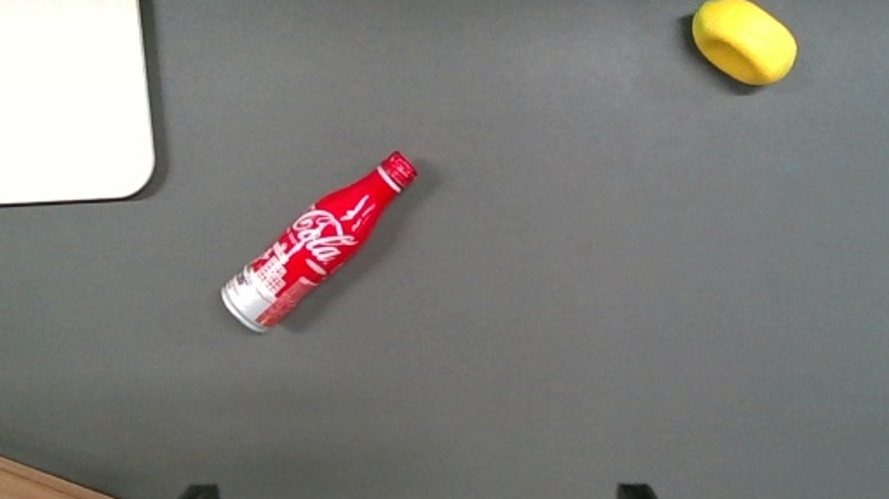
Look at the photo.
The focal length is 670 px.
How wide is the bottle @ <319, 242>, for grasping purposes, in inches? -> Around 1.9 inches.
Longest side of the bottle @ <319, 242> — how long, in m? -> Around 0.188 metres.
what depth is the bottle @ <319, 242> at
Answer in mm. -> Around 525 millimetres.
